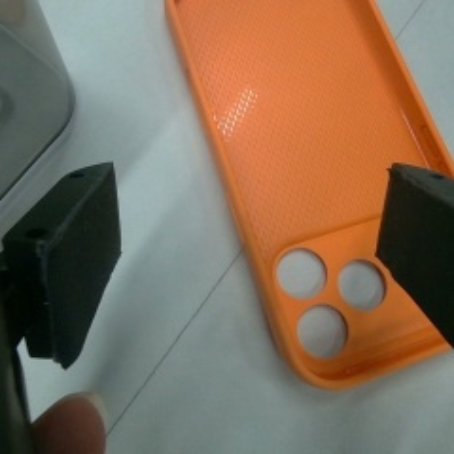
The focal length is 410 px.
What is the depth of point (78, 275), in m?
0.085
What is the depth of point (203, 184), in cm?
14.1
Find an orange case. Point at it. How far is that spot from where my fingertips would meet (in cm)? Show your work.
Where the fingertips would meet: at (241, 209), depth ~ 10.8 cm
Orange case: at (311, 103), depth ~ 14.9 cm
Ahead = object depth - fingertip depth = 14.9 - 10.8 = 4.1 cm
Right of the fingertips ~ 2.7 cm
Down from the fingertips ~ -4.0 cm
Distance = sqrt(ahead**2 + right**2 + down**2) = sqrt(4.1**2 + 2.7**2 + (-4.0)**2) = 6.3 cm
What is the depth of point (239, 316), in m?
0.132
